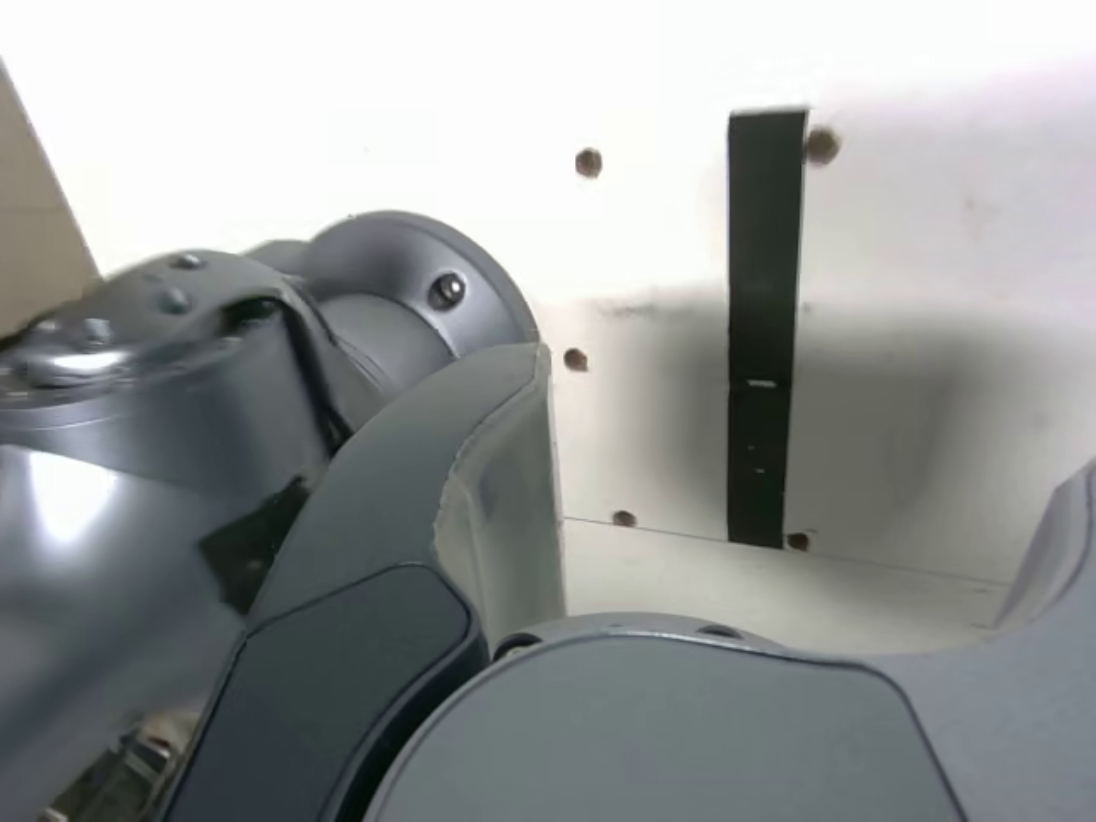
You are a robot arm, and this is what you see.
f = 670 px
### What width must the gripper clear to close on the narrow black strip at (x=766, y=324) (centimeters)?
2.0 centimeters

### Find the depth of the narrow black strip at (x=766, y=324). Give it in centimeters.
20.4 centimeters

